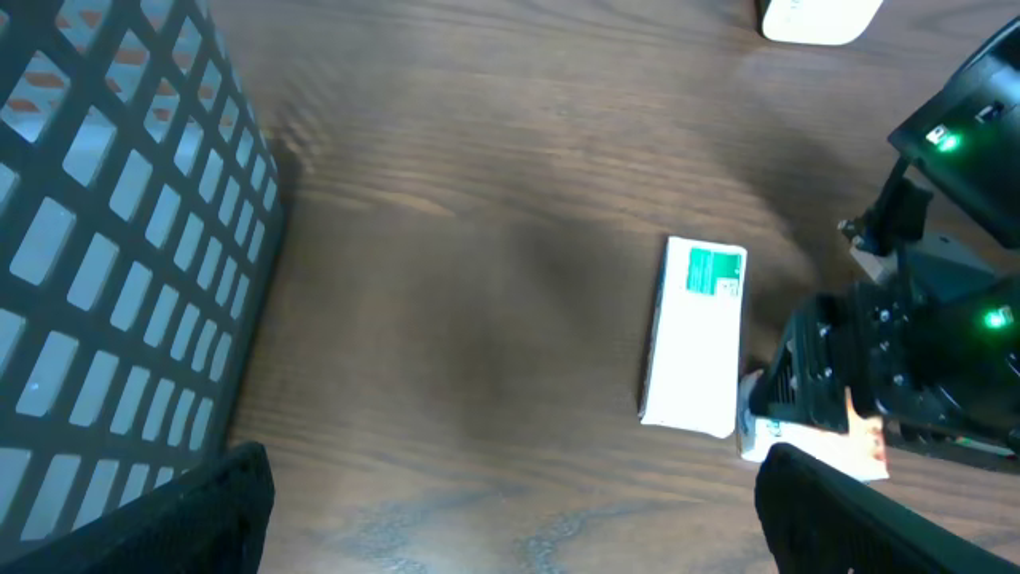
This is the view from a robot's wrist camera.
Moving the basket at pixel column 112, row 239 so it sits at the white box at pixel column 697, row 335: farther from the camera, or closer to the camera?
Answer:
farther
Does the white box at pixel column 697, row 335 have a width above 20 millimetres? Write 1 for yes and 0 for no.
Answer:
1
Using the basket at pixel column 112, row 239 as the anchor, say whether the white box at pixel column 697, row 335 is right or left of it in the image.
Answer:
right
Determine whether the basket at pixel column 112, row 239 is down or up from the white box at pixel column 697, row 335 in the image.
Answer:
up
